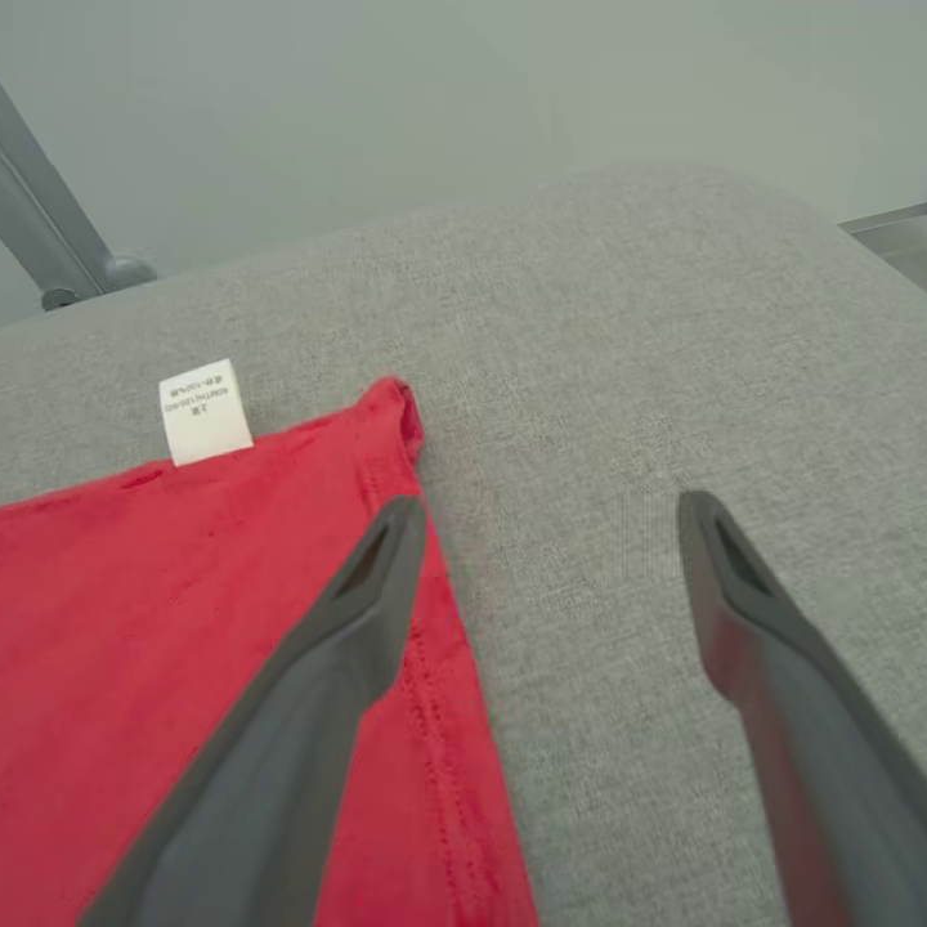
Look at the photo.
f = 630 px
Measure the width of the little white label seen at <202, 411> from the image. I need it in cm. About 2.7 centimeters
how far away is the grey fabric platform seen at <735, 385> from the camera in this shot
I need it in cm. About 23.4 centimeters
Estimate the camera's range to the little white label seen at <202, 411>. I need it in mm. About 215 millimeters
